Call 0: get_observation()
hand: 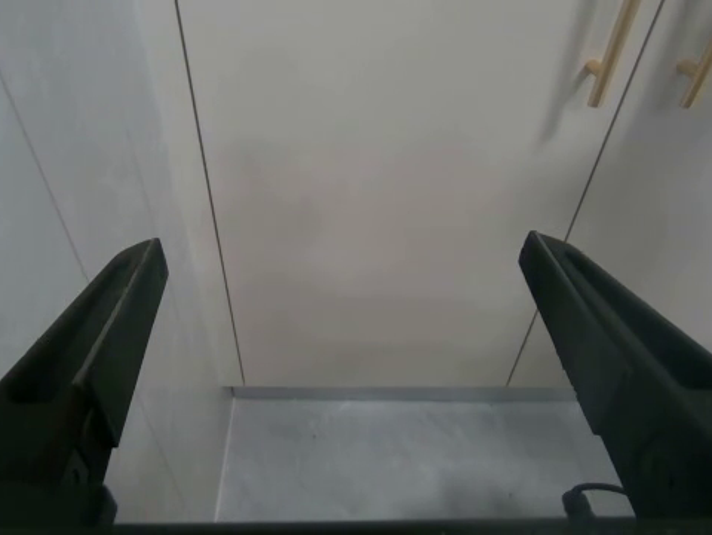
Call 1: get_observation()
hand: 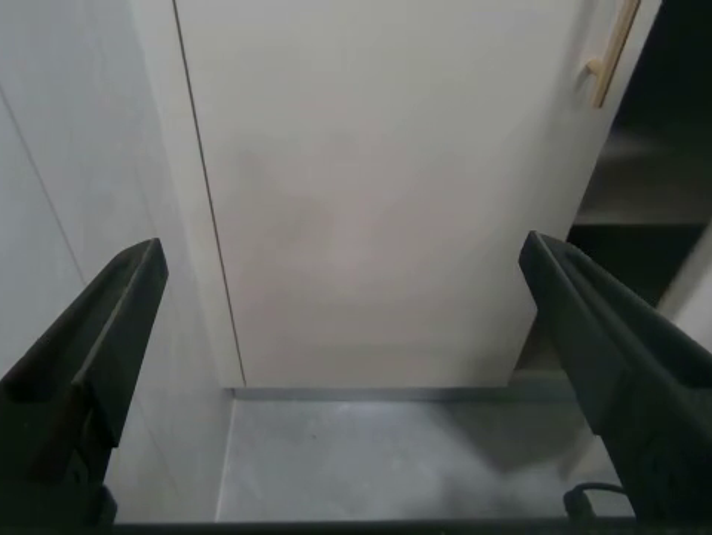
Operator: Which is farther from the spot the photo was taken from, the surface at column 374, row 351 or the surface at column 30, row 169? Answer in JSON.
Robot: {"value": "surface at column 374, row 351"}
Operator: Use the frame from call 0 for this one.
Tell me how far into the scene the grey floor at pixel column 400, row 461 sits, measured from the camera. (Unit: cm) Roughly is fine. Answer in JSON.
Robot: {"value_cm": 77}
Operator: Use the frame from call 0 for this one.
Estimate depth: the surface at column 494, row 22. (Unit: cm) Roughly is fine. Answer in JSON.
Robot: {"value_cm": 41}
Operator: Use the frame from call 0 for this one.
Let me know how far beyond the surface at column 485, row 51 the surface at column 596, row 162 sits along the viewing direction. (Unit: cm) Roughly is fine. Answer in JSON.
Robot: {"value_cm": 9}
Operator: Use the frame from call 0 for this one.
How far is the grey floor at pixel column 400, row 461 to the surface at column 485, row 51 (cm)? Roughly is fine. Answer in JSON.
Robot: {"value_cm": 60}
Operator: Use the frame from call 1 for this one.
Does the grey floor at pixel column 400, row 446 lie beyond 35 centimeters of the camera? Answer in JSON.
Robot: {"value": true}
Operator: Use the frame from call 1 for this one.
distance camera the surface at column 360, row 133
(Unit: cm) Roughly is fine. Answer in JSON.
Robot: {"value_cm": 45}
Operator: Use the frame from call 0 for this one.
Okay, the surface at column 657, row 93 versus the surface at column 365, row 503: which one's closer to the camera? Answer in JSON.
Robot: {"value": "surface at column 657, row 93"}
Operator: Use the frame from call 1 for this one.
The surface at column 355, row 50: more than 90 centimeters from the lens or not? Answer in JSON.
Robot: {"value": false}
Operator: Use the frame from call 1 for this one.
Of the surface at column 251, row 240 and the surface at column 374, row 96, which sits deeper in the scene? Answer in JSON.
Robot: {"value": "surface at column 251, row 240"}
